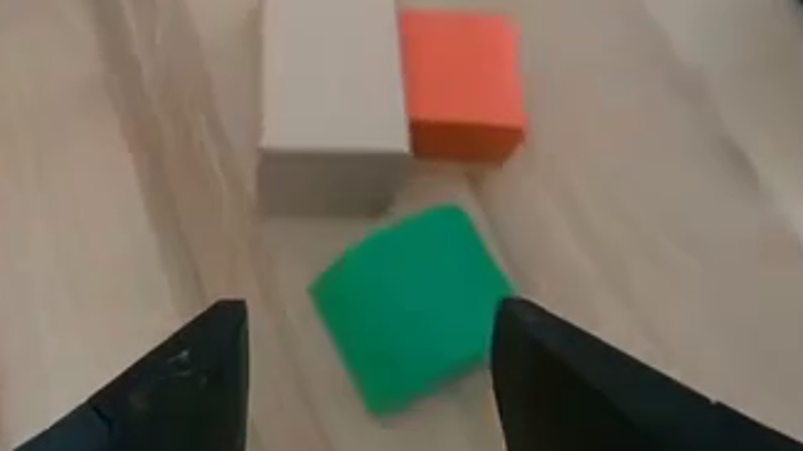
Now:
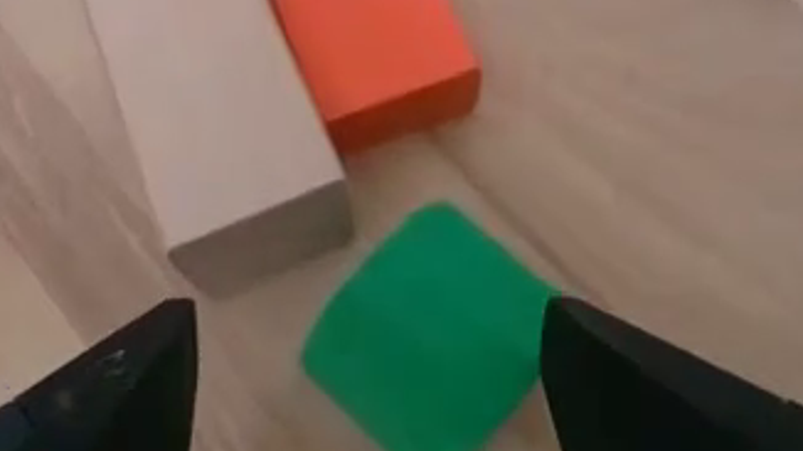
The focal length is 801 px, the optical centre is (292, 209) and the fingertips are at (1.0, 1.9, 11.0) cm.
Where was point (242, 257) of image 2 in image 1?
[305, 187]
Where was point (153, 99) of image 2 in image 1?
[292, 45]
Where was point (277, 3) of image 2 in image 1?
[403, 19]
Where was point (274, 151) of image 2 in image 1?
[367, 115]
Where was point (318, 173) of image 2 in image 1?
[395, 142]
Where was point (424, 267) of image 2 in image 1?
[426, 249]
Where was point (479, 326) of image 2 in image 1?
[447, 305]
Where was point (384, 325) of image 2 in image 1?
[380, 283]
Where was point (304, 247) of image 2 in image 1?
[346, 204]
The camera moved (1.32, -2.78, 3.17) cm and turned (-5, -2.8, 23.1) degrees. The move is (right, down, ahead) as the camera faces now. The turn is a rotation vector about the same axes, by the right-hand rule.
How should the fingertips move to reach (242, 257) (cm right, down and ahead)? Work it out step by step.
In image 1: (305, 187)
Lens distortion: small
With the camera's turn undone = (305, 187) rotated by (5, 2.8, -23.1) degrees = (320, 107)
Shift in y = 107 - 257 = -150 px
Pixels from centre = 107 - 209 = -102 px
Depth = (focal length * move down - pixels from centre * move ahead) / shift = (801 * (-2.78) - (-102) * 3.17) / (-150) = (-2226.78 - (-323.34)) / (-150) = -1903.44 / (-150) = 12.7 cm
Right of the camera = (x - centre x) * depth / focal length = (242 - 292) * 12.7 / 801 = -0.8 cm
Down from the camera = (y - centre y) * depth / focal length = (257 - 209) * 12.7 / 801 = 0.8 cm
Offset = (right, down, depth) - fingertips = (-0.8, 0.8, 12.7) - (1.0, 1.9, 11.0) = (-1.8, -1.1, 1.7) cm
Is that point where the fingertips would close? no
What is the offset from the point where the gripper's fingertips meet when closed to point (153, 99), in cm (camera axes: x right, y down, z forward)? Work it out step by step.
In image 1: (292, 45)
Lens distortion: small
With the camera's turn undone = (292, 45) rotated by (5, 2.8, -23.1) degrees = (251, -22)
Shift in y = -22 - 99 = -121 px
Pixels from centre = -22 - 209 = -231 px
Depth = (focal length * move down - pixels from centre * move ahead) / shift = (801 * (-2.78) - (-231) * 3.17) / (-121) = (-2226.78 - (-732.27)) / (-121) = -1494.51 / (-121) = 12.4 cm
Right of the camera = (x - centre x) * depth / focal length = (153 - 292) * 12.4 / 801 = -2.2 cm
Down from the camera = (y - centre y) * depth / focal length = (99 - 209) * 12.4 / 801 = -1.7 cm
Offset = (right, down, depth) - fingertips = (-2.2, -1.7, 12.4) - (1.0, 1.9, 11.0) = (-3.2, -3.6, 1.4) cm
Is that point where the fingertips would close? no
